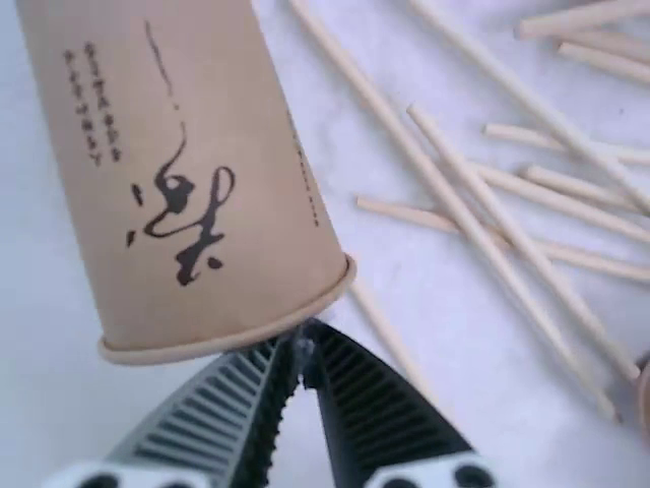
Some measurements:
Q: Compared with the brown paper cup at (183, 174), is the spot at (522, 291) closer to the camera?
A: No.
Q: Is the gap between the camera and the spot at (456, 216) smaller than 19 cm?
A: Yes.
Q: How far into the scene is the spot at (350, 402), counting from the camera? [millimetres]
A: 101 mm.
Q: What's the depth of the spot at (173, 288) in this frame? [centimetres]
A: 10.5 cm.
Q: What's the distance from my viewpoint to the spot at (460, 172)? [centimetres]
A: 14.1 cm.
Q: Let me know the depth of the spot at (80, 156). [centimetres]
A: 10.5 cm.
